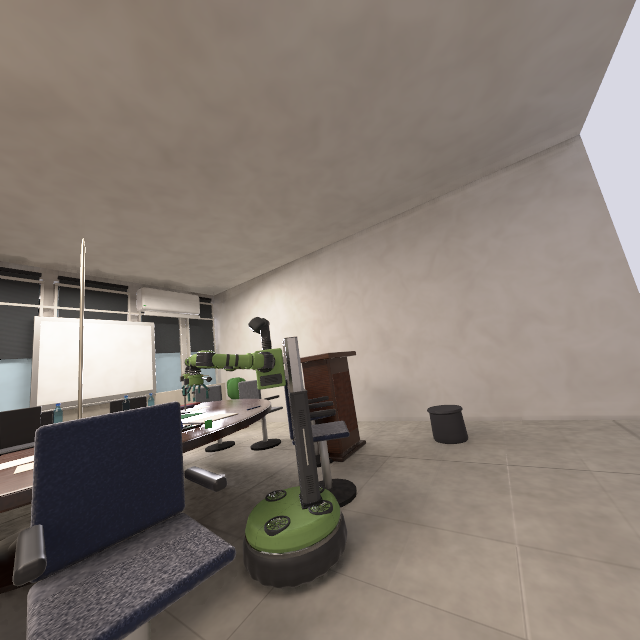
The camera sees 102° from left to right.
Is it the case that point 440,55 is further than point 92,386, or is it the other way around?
point 92,386

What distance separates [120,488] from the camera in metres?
0.943

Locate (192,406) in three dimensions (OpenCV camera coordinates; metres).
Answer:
(-1.527, 1.036, 3.088)

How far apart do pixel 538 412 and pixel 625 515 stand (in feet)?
6.550

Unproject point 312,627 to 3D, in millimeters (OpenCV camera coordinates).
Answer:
(-30, 1226, 1028)

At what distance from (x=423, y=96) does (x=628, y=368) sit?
3.468m

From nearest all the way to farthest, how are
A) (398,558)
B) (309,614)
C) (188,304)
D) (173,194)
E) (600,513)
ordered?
1. (309,614)
2. (398,558)
3. (600,513)
4. (173,194)
5. (188,304)

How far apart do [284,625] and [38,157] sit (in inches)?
154.29

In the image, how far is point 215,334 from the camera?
6.768 metres

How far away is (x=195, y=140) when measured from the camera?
244.1cm

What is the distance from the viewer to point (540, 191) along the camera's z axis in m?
3.236

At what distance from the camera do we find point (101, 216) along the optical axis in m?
3.278

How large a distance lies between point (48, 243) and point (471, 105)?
5.544 meters

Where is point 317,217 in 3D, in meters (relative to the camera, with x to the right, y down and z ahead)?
(-0.039, -1.588, 3.995)

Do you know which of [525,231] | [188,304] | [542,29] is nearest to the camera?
[542,29]

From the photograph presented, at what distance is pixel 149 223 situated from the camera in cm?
355.2

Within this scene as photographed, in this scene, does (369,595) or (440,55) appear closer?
(369,595)

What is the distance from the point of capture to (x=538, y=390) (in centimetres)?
312.0

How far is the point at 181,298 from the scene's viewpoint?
5.832 m

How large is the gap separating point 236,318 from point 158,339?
66.40 inches

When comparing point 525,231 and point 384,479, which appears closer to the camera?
point 384,479

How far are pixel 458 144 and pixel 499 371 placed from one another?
2.808 m

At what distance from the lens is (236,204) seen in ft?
11.233
